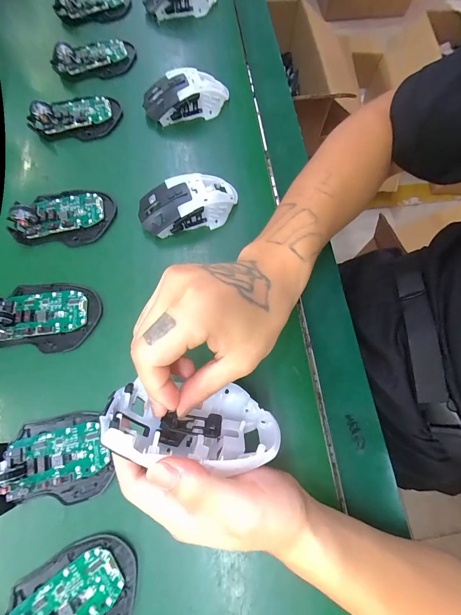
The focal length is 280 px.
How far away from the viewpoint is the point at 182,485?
146 mm

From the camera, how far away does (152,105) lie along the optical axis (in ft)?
1.218

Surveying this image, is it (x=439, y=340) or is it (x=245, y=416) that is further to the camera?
(x=439, y=340)

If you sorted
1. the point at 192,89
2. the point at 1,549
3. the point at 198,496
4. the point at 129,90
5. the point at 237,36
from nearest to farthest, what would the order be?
1. the point at 198,496
2. the point at 1,549
3. the point at 192,89
4. the point at 129,90
5. the point at 237,36

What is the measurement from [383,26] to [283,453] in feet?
7.441

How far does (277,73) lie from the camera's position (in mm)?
417

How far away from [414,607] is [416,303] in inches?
9.51

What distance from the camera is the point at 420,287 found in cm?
30.6

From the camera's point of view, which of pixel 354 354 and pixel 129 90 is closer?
pixel 354 354

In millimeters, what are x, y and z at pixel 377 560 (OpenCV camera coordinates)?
(96, 166, 187)

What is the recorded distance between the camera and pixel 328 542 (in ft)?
0.575

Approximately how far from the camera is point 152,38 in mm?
433

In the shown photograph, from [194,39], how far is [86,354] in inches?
19.78

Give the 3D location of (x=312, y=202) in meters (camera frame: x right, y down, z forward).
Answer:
(0.064, -0.082, 0.222)

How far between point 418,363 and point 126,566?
1.028ft

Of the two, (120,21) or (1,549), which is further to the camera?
(120,21)

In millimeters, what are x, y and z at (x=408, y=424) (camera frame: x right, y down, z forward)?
(180, 118, 287)

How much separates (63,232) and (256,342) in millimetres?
276

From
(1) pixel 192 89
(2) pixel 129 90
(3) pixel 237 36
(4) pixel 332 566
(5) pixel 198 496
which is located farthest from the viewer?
(3) pixel 237 36

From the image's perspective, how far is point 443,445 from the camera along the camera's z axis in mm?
286

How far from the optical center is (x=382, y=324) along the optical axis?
31.0 centimetres

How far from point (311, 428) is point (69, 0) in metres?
0.676

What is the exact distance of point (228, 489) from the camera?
0.150 meters
